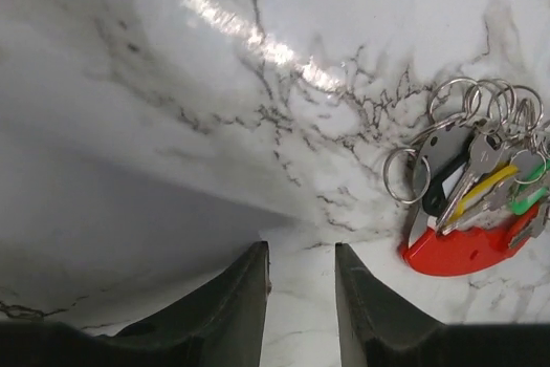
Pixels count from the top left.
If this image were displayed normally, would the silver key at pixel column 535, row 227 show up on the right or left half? right
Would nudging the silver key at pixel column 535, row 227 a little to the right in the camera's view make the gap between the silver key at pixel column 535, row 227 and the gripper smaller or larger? larger
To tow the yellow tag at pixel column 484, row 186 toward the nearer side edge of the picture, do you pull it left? no
